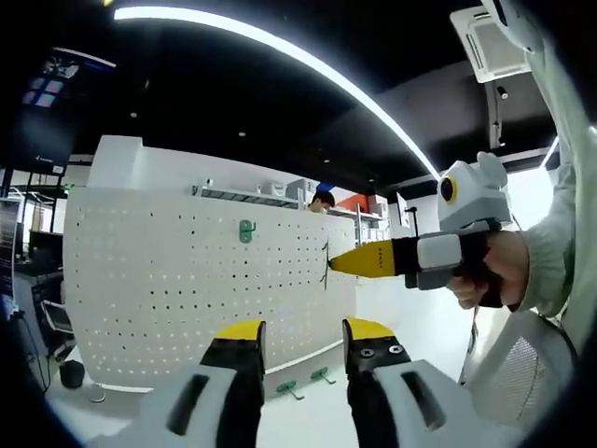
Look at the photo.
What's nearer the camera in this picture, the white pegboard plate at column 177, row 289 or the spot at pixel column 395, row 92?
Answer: white pegboard plate at column 177, row 289
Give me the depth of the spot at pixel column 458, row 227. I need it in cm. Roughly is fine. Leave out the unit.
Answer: 14
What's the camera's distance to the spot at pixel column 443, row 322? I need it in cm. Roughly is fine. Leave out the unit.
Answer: 49
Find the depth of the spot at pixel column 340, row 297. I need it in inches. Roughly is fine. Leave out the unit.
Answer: 20
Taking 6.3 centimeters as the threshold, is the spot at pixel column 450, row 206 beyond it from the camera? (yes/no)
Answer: yes
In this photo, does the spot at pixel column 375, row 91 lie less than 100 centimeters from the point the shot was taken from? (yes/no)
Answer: no
